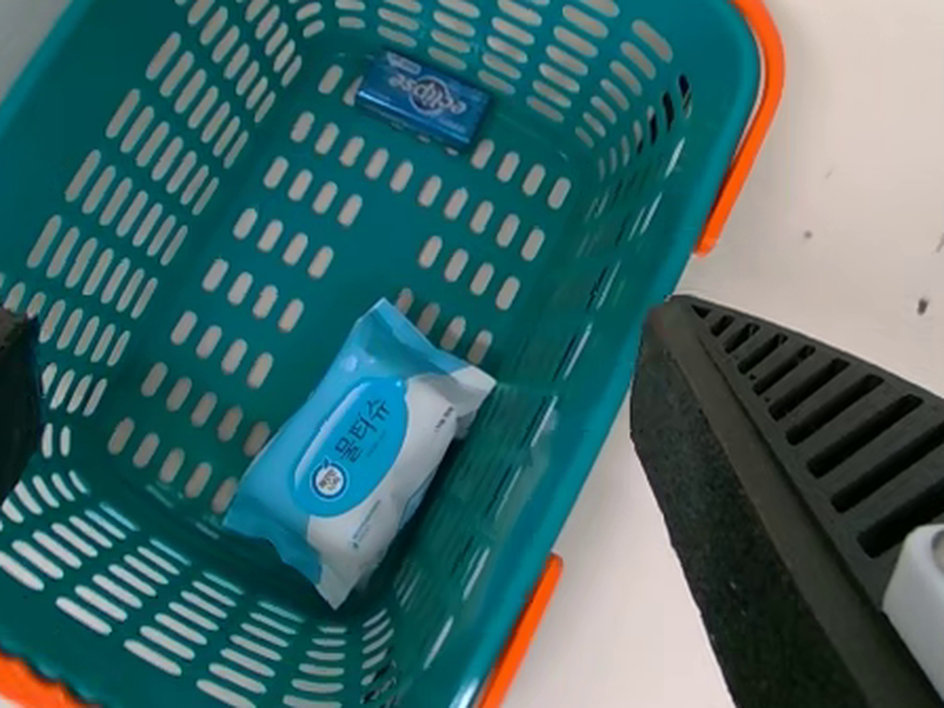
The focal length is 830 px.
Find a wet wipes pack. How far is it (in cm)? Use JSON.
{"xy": [361, 449], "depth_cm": 43.3}
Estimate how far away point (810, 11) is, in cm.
39.1
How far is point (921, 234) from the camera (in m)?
0.37
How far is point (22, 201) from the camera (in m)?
0.34
